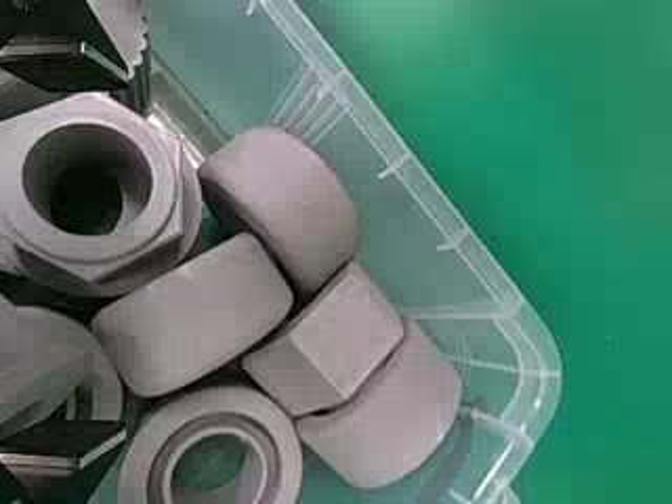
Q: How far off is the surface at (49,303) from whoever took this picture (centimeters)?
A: 25.8 cm
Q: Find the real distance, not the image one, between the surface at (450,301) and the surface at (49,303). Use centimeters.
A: 22.8 cm
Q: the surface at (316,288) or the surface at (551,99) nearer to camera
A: the surface at (316,288)
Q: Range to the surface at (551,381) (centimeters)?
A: 23.2 cm
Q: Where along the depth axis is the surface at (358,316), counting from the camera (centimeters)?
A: 25.1 cm
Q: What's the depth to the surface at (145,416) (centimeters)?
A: 25.3 cm
